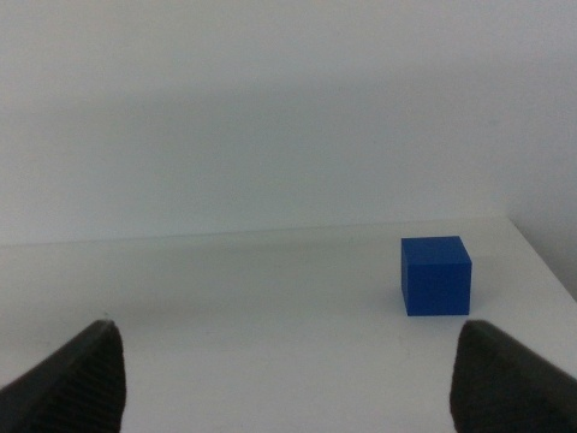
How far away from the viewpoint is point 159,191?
0.655m

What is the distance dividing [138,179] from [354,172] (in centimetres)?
25.8

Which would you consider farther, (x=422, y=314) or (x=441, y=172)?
(x=441, y=172)

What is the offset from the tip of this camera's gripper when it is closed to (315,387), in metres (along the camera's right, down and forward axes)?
(0.019, 0.094, 0.282)

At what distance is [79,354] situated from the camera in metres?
0.095

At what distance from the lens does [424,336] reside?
45.2 centimetres

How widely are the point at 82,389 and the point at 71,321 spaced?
0.448 meters

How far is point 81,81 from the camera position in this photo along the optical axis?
607 millimetres

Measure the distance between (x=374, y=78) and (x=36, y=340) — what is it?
1.393 feet

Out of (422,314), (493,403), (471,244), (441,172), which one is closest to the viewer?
(493,403)

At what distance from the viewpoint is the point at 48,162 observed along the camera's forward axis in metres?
0.647

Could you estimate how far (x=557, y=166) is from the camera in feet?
2.034

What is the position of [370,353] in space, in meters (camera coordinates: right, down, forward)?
(0.065, 0.108, 0.434)

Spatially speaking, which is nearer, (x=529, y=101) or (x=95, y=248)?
(x=529, y=101)

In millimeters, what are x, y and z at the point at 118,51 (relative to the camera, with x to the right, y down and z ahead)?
(-187, -182, 593)

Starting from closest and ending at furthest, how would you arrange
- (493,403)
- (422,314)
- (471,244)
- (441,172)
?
(493,403) → (422,314) → (471,244) → (441,172)

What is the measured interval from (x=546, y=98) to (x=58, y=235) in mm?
593

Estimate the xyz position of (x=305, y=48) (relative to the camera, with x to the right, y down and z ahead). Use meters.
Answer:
(0.018, -0.179, 0.583)

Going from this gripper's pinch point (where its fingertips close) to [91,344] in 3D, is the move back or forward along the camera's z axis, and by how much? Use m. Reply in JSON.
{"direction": "back", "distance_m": 0.020}

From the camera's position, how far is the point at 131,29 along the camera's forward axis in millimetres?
583

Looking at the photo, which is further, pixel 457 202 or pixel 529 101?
pixel 457 202

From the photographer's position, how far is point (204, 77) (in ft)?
1.967

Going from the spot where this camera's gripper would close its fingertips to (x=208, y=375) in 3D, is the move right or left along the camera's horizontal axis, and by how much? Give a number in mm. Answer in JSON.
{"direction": "left", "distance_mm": 62}

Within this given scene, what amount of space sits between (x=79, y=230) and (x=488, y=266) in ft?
1.577

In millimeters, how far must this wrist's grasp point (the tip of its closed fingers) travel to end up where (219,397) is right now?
298

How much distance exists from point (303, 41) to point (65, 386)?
541 millimetres

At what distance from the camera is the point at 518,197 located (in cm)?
63.7
